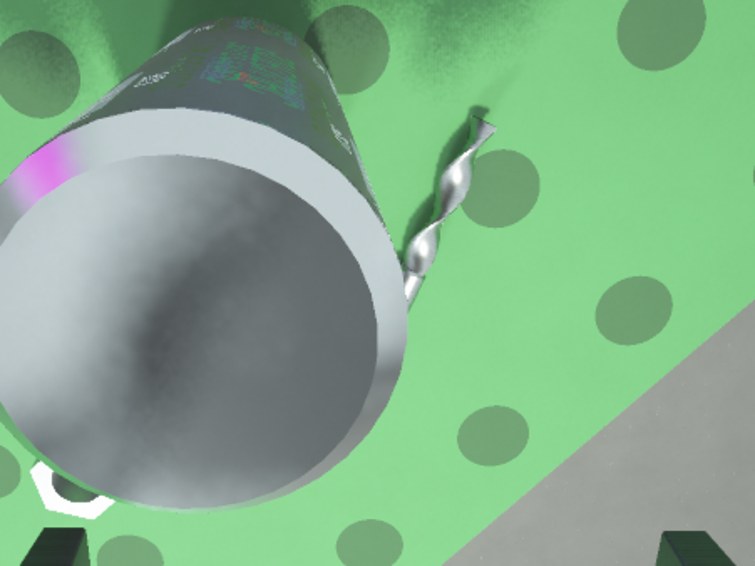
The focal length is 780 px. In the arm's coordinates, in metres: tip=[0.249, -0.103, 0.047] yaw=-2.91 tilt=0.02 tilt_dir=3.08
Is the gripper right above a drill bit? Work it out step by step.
Drill bit: pixel (444, 206)
Going straight down, the gripper lands at: (328, 267)
Offset right in the image ≈ 0.031 m
Offset up in the image ≈ 0.021 m
Image right, in the arm's axes = (cos(yaw), sin(yaw)) = (cos(-2.91), sin(-2.91)) = (-0.973, -0.230)
Image up, in the arm's axes = (-sin(yaw), cos(yaw)) = (0.230, -0.973)
Move = offset right × image right + offset up × image up = 0.031 × (-0.973, -0.230) + 0.021 × (0.230, -0.973) = (-0.025, -0.028) m
Target = tip + move = (0.249, -0.103) + (-0.025, -0.028) = (0.224, -0.131) m
Distance to move = √((-0.025)² + (-0.028)²) = 0.038 m
Lined up (within 0.02 m)? 0.038 ≥ 0.02, so no
